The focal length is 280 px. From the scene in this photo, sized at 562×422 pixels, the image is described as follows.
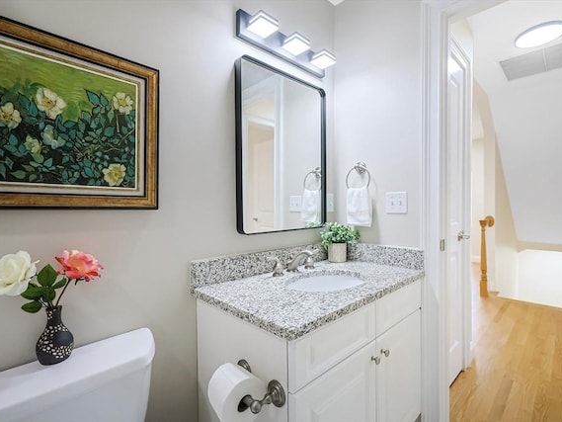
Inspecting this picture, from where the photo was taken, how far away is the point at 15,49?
0.83 m

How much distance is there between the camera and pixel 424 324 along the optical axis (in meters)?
1.45

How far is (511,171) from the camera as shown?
11.1ft

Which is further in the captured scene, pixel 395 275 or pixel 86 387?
pixel 395 275

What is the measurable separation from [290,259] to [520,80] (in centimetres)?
308

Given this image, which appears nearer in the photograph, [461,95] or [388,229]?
[388,229]

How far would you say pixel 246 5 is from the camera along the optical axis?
138cm

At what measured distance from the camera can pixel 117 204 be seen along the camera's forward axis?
0.99 meters

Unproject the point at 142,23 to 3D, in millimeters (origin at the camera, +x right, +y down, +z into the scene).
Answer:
(-516, -702, 1074)

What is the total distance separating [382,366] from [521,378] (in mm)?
1496

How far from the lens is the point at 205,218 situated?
1233 millimetres

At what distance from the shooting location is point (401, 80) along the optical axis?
154 cm

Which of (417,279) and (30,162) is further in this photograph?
(417,279)

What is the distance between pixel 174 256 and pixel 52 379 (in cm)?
49

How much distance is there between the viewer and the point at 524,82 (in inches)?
109

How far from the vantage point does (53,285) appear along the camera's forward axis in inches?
32.6

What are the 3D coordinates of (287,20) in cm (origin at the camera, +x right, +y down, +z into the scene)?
(4, -107, 158)

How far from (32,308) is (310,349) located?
2.55ft

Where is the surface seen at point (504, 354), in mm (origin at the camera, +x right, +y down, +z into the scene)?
(1770, 1134, 2179)

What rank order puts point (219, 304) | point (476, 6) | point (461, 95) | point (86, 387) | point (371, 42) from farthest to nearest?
point (461, 95) → point (371, 42) → point (476, 6) → point (219, 304) → point (86, 387)

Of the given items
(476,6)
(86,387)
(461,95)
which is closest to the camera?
(86,387)

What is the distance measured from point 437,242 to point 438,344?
21.0 inches

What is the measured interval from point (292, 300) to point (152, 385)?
63cm
